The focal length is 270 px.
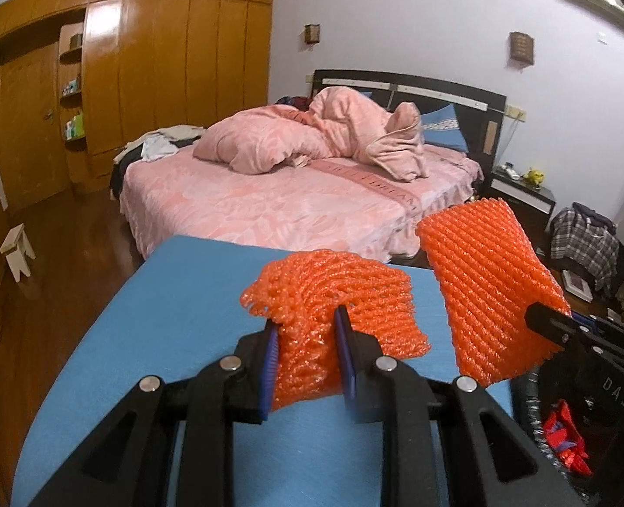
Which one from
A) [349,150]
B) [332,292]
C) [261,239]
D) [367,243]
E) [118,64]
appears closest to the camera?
[332,292]

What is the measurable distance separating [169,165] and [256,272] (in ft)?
3.09

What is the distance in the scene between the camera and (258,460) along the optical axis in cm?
18.9

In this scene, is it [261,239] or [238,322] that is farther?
[261,239]

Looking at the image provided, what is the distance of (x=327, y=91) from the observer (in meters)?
1.26

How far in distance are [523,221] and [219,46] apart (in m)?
3.44

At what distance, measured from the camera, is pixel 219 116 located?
282.5cm

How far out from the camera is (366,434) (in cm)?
21.6

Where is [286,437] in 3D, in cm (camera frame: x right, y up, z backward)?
(-2.4, -17.6, -21.2)

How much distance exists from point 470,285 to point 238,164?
3.038 ft

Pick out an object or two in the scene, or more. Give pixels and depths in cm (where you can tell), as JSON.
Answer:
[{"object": "blue cloth-covered table", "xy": [167, 338], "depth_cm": 29.4}, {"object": "long orange foam net", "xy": [489, 294]}, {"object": "crumpled orange foam net", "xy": [309, 297]}, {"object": "small white stool", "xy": [18, 251]}, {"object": "wooden wardrobe", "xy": [141, 76], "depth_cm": 187.1}, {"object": "bed", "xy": [284, 199], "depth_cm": 76.8}]

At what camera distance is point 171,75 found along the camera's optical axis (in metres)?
2.11

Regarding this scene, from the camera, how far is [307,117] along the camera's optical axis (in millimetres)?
1184

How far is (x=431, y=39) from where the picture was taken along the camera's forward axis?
1531mm

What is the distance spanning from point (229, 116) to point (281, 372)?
3.48 meters

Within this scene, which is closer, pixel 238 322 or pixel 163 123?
pixel 238 322

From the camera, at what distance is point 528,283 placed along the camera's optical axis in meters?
0.14

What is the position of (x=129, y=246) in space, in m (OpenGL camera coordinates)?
(-1.146, 0.043, -1.407)
